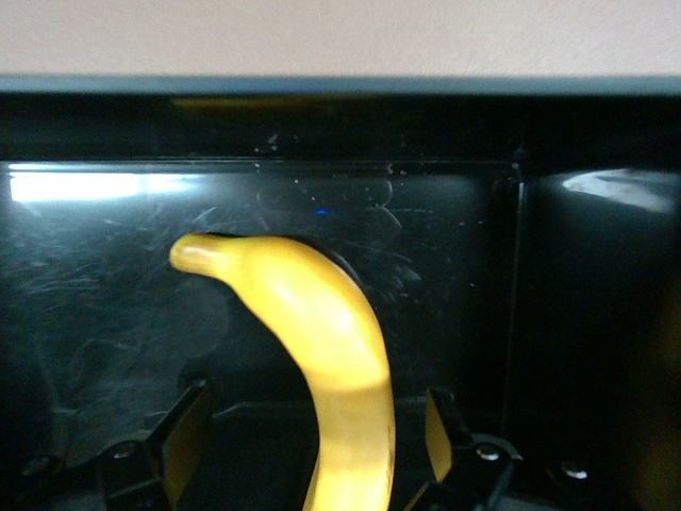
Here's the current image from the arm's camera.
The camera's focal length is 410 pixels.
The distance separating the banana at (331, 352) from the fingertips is 3.2 cm.
